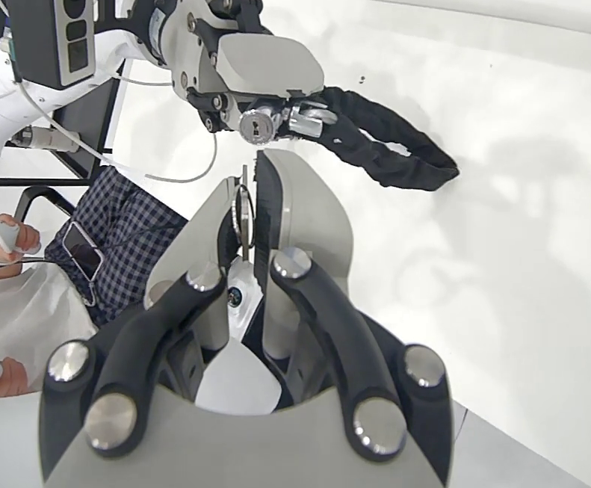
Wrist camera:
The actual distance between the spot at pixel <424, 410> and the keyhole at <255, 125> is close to 0.14 m.
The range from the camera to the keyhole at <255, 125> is 0.17 m.
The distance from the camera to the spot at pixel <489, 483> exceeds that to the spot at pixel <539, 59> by 0.68 m.
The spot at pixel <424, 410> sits 0.07 m from the camera.
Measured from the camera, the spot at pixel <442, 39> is 0.37 m away.
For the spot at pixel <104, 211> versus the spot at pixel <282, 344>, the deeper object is the spot at pixel <104, 211>.
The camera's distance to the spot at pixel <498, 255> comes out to 0.38 m.
